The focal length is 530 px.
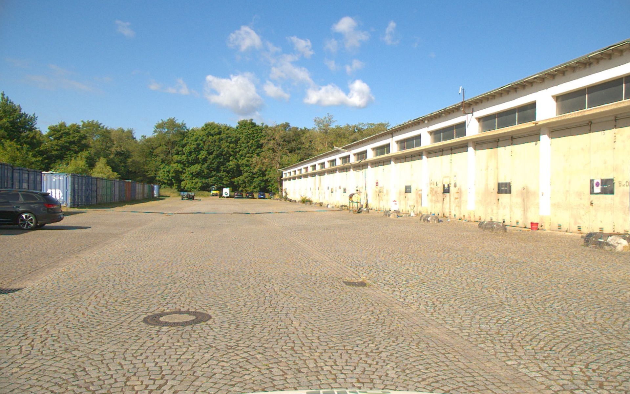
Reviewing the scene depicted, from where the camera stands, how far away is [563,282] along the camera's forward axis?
29.3 feet

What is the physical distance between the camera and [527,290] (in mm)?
8364

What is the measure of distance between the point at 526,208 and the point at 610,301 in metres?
14.6

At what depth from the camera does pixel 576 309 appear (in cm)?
703

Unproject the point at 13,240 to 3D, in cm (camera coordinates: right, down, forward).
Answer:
(-935, 136, 1614)

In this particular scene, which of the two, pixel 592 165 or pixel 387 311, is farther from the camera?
pixel 592 165

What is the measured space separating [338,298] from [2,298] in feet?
16.7

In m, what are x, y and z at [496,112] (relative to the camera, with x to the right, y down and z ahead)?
(7.98, -3.50, 23.90)

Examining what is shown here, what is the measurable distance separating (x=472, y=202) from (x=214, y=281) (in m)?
19.2

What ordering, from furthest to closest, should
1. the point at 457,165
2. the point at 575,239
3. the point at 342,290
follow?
1. the point at 457,165
2. the point at 575,239
3. the point at 342,290

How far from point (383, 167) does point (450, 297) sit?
32.6 metres

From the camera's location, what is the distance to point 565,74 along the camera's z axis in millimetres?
18785

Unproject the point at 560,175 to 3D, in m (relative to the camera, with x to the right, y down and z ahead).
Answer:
(8.76, -0.62, 19.31)

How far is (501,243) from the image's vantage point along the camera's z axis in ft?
50.3

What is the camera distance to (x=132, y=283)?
8802 millimetres

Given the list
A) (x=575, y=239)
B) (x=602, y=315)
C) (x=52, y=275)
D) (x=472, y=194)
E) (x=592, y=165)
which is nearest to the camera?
(x=602, y=315)

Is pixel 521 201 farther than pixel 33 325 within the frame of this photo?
Yes

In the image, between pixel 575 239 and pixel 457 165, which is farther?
pixel 457 165

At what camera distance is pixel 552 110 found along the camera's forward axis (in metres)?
19.6

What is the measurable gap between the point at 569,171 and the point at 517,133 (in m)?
3.75

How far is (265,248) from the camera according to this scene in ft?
48.0

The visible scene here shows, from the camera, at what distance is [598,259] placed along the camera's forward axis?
11591mm

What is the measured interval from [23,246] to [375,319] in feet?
39.8
